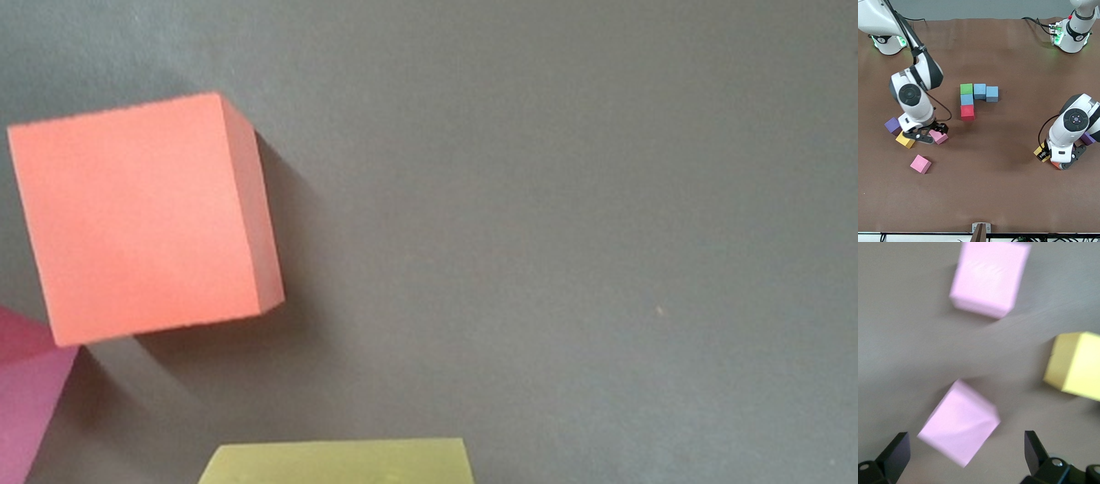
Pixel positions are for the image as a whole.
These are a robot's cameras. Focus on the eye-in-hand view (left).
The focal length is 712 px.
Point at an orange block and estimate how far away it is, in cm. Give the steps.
Position in the image: (146, 215)
Edge pixels: (127, 107), (165, 328)
Apparent size = sqrt((165 - 127)**2 + (328 - 107)**2) = 224 px
Actual size ~ 6.1 cm
Distance = focal length * actual size / apparent size = 712 * 6.1 / 224 = 19.4 cm
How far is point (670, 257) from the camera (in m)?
0.258
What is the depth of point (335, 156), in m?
0.253
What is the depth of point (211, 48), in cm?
25.0
